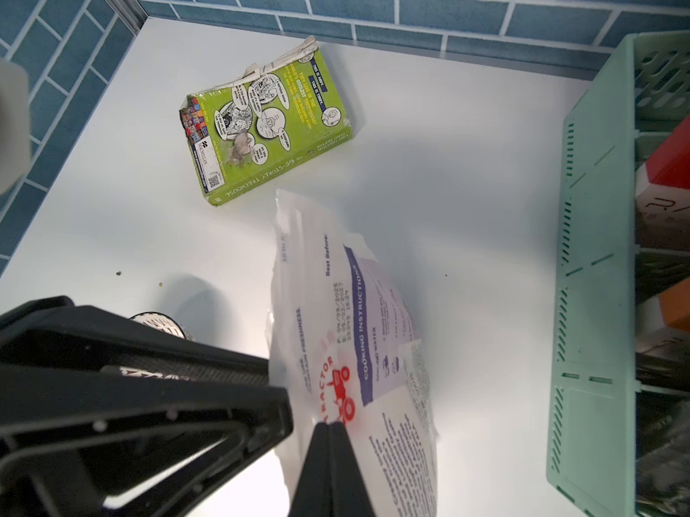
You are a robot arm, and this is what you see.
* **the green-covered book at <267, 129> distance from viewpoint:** 34.4 cm
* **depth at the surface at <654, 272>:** 23.1 cm
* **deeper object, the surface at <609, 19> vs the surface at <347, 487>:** The surface at <609, 19>
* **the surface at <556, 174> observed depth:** 31.8 cm
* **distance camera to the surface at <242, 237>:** 35.1 cm
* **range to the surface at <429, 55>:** 38.3 cm
